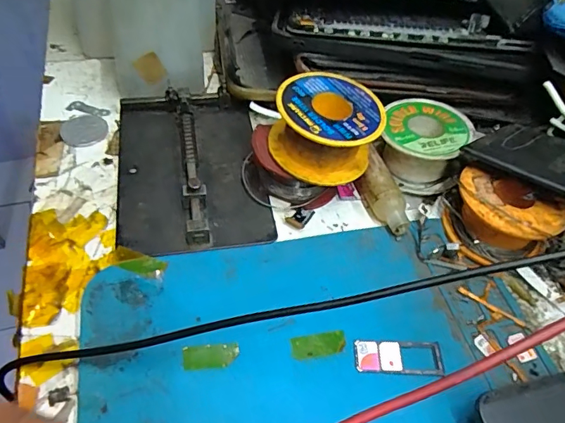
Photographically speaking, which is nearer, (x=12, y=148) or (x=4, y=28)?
(x=4, y=28)

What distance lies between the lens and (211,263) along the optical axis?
8.79 inches

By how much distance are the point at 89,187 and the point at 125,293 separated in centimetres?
7.3

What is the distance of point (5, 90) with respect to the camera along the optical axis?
1374mm

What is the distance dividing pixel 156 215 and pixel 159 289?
4.4 centimetres

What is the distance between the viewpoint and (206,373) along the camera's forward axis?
0.189m

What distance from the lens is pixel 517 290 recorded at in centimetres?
22.7

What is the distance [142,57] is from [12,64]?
1332 mm

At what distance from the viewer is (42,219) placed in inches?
9.19

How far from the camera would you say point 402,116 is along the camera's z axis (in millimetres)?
265

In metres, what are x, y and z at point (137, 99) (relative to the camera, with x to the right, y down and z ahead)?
(-0.091, -0.070, 0.287)

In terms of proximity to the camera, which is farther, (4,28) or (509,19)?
(4,28)

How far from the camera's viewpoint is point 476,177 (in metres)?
0.235

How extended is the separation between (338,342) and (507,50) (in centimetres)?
19.4

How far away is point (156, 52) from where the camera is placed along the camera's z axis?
0.891 ft

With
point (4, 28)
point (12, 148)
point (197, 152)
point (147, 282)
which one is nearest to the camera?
point (147, 282)

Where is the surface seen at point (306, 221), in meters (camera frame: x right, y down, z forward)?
(0.013, 0.006, 0.247)

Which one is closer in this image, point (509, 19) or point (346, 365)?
point (346, 365)

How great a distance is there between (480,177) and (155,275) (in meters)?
0.168

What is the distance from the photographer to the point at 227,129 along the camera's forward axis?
0.289 m

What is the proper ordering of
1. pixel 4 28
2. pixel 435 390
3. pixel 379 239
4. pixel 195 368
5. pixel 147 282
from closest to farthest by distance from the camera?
1. pixel 435 390
2. pixel 195 368
3. pixel 147 282
4. pixel 379 239
5. pixel 4 28

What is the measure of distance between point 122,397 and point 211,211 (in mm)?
100

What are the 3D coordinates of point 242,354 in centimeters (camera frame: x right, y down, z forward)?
(-1.7, 6.1, 19.6)
